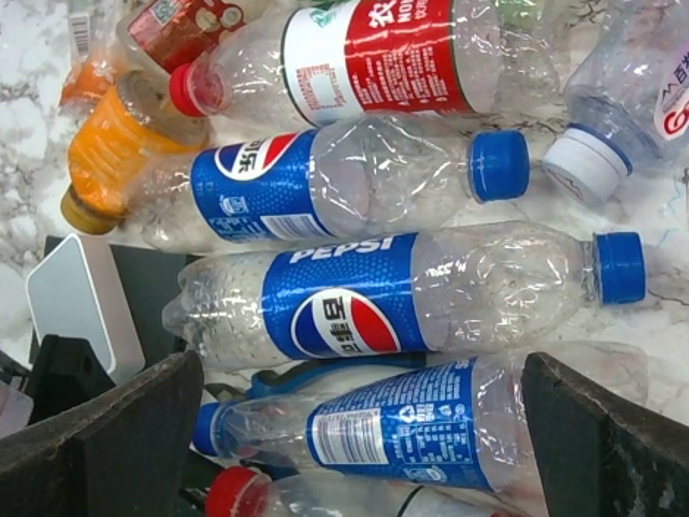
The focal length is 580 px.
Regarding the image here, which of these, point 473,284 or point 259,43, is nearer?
point 473,284

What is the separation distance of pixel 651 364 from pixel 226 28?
30.3cm

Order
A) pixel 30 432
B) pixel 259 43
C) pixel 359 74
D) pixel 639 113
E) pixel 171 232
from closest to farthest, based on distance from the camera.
pixel 30 432 < pixel 639 113 < pixel 359 74 < pixel 259 43 < pixel 171 232

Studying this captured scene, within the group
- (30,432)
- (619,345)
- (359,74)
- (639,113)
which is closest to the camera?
(30,432)

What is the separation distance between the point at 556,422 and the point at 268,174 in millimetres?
208

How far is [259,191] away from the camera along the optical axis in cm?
29.5

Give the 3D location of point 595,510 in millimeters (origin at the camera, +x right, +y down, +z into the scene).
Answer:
(42, 42, 92)

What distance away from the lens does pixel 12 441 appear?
0.094 m

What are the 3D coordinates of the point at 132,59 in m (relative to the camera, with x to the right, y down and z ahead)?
(-0.131, -0.123, 0.371)

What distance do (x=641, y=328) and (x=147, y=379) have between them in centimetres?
20.8

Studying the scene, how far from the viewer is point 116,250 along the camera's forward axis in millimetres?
403

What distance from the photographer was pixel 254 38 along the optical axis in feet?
1.010

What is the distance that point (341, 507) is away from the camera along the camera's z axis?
0.261 meters

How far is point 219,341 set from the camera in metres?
0.300

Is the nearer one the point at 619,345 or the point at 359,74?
the point at 619,345

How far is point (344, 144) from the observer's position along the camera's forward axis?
0.899 feet

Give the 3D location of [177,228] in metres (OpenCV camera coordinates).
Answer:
(-0.100, -0.018, 0.353)

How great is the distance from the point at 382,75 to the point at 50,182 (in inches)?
14.09

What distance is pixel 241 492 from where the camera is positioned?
0.932ft

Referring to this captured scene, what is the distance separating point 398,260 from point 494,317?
4.8cm

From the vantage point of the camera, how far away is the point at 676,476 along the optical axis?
6.6cm

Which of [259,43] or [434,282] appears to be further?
[259,43]

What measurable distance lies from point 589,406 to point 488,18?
0.616 ft
